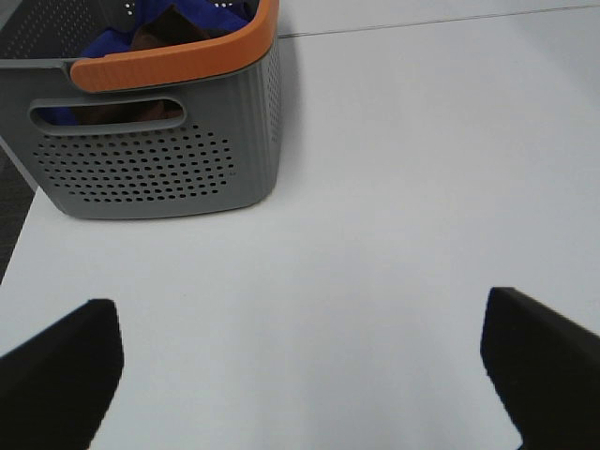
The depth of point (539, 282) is 40.4 cm.
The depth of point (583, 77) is 59.4 cm.
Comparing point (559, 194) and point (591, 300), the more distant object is point (559, 194).
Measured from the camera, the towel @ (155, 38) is 52.6 cm away.
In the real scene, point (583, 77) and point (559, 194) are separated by 22.1 cm, point to point.
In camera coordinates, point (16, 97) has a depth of 34.9 cm.
